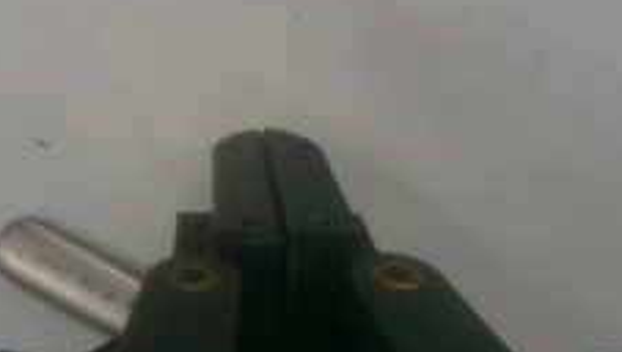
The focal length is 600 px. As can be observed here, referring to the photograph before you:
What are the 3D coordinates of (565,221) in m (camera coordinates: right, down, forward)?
(0.046, 0.008, 0.119)

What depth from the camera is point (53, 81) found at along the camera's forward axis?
122mm

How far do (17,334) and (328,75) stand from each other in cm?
8.0

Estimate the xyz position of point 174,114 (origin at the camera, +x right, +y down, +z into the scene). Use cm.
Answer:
(-2.8, -1.3, 12.1)

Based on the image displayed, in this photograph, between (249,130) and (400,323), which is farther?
(249,130)

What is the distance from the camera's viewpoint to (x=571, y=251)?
0.12m

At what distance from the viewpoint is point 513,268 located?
11.7cm

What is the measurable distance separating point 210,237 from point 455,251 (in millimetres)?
55

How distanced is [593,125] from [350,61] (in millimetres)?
47

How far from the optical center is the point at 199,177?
11.8cm

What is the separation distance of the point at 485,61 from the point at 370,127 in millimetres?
27

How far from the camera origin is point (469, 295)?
0.378 feet

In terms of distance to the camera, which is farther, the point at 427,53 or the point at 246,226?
the point at 427,53

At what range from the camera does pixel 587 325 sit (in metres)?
0.12

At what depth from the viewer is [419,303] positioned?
0.07m

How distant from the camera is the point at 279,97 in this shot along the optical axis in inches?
4.84
